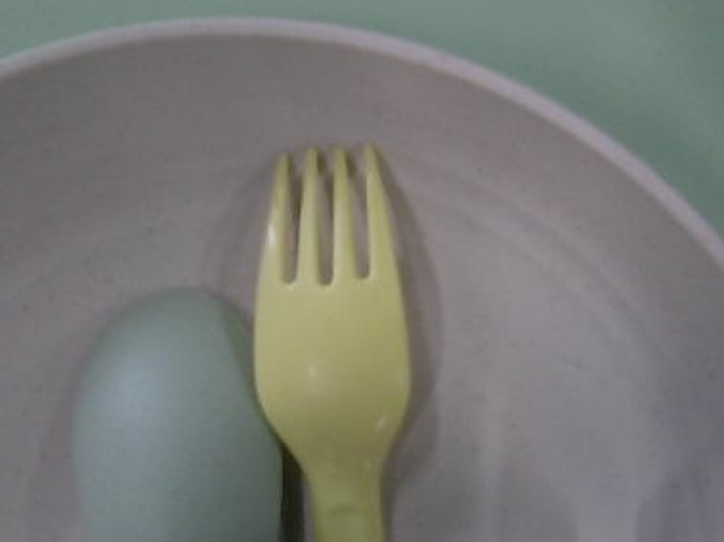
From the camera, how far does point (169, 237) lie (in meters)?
0.165

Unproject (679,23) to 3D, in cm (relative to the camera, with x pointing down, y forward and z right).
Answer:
(-4.5, 16.1, 5.8)

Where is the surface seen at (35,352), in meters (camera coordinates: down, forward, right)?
(0.015, 0.166, -0.060)

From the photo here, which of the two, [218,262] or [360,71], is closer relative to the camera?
[360,71]

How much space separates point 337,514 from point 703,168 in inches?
3.56

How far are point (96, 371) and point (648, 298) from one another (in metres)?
0.099

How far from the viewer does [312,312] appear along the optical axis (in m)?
0.142

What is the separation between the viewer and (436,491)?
0.161m

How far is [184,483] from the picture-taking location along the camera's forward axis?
0.487ft

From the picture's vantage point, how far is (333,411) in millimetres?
142

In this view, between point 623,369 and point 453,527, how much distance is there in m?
0.043

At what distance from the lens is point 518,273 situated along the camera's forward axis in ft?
0.528

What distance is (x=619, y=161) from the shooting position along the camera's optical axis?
15.3cm

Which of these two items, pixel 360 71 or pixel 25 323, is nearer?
pixel 360 71

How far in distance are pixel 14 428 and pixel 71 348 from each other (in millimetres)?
18

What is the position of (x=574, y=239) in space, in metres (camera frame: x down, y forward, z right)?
(-0.006, 0.158, 0.038)

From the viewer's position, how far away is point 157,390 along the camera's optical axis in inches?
5.99

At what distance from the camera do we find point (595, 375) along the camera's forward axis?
6.30 inches

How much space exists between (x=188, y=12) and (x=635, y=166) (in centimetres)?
8.6

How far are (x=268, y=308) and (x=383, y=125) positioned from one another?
3.7 cm
